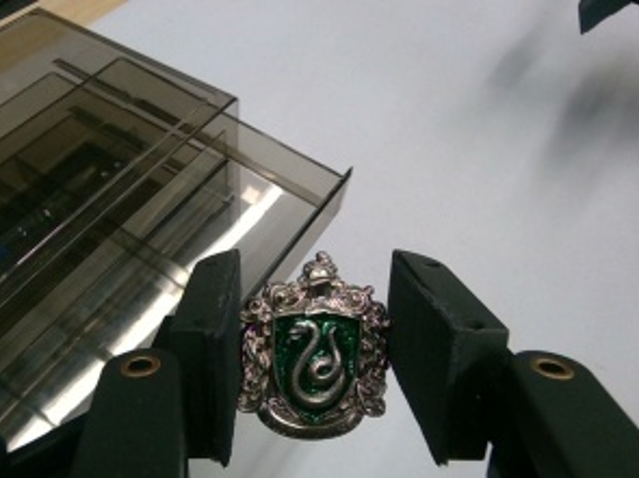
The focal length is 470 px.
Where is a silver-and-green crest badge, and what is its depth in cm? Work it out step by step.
Pixel: (315, 321)
Edge pixels: (242, 344), (383, 347)
Size in pixels = √((383 − 242)² + (347 − 344)²) = 141 px
Real size ≈ 2.7 cm
Depth = focal length × real size ÷ size in pixels = 470 × 2.7 ÷ 141 = 9.0 cm
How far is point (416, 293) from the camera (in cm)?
8.2
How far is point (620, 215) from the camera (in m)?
0.34
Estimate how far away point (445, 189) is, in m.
0.34
